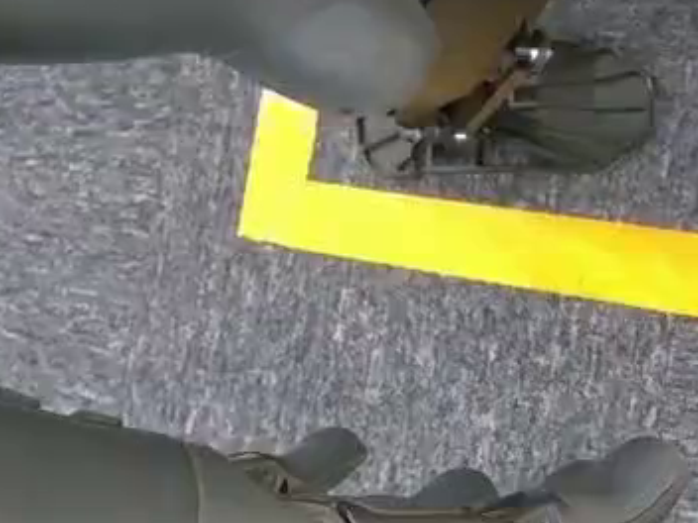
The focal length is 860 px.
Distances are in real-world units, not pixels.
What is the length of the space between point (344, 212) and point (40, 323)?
349 mm

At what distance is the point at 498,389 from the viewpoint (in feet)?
2.175

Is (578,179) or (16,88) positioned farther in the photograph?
(16,88)

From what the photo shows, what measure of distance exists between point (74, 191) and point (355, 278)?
32.5cm

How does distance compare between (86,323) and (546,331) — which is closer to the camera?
(546,331)

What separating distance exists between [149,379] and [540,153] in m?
0.418

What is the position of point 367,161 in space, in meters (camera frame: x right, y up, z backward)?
(0.018, 0.084, -0.739)

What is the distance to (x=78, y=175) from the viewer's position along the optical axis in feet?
2.911

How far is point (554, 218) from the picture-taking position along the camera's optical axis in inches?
25.94

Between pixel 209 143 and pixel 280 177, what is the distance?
0.087 meters

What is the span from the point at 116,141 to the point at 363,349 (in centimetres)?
33.7

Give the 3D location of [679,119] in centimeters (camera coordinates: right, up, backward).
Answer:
(24.6, 10.6, -62.2)

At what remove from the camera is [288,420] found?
747 millimetres

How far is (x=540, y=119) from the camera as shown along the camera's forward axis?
653 mm

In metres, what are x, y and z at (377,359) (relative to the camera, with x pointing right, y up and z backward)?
(0.026, -0.082, -0.715)

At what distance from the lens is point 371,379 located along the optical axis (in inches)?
28.15

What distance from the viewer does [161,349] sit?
81.8cm

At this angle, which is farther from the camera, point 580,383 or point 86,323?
point 86,323

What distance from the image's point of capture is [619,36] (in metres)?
0.650

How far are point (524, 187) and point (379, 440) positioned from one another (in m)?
0.238

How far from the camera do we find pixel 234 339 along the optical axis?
78.2cm
